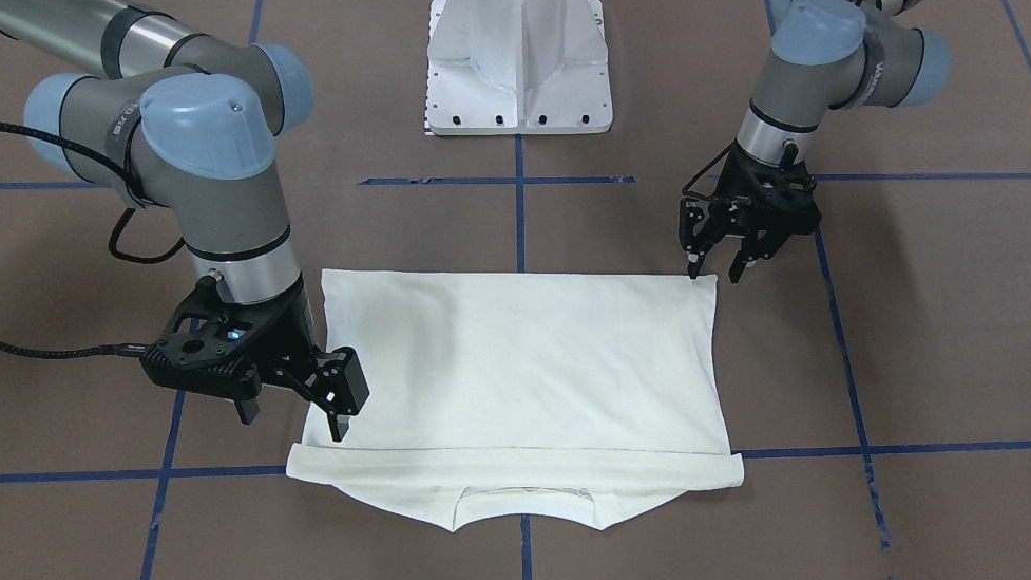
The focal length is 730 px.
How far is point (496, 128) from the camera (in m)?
1.022
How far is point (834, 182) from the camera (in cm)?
101.9
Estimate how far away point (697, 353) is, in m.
0.873
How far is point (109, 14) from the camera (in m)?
0.628
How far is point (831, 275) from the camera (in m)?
0.958
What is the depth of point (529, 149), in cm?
101.6
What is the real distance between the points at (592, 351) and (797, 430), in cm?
25.9
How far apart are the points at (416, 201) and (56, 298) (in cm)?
44.9
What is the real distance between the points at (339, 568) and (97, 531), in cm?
26.2
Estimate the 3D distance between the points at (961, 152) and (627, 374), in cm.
63.1
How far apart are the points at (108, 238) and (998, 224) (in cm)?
118.8
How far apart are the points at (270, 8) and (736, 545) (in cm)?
102.6
